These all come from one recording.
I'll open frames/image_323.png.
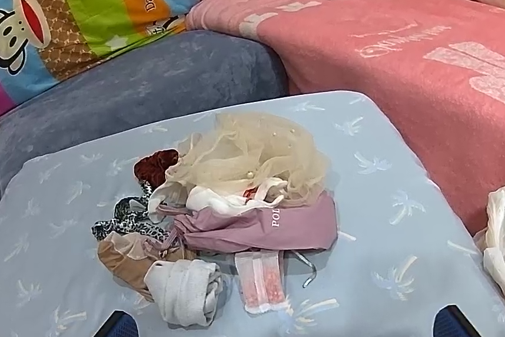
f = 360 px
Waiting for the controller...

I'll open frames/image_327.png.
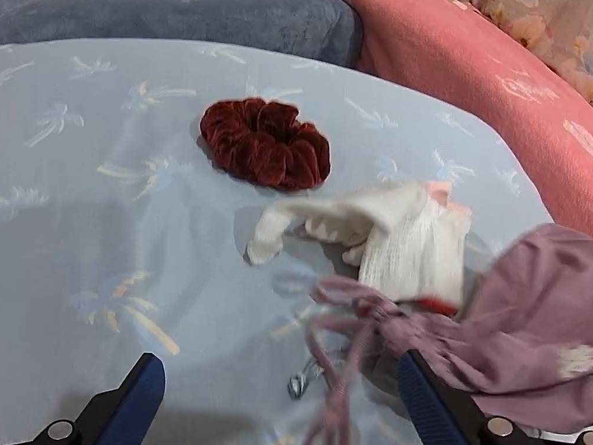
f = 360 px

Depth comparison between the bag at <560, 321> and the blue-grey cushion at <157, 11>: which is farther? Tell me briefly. The blue-grey cushion is the farther one.
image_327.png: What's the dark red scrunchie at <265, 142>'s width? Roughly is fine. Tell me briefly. I'd estimate 8 centimetres.
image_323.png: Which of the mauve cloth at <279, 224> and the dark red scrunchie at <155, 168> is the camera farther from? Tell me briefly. The dark red scrunchie is further.
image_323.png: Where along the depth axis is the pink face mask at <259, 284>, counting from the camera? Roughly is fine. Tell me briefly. 31 centimetres.
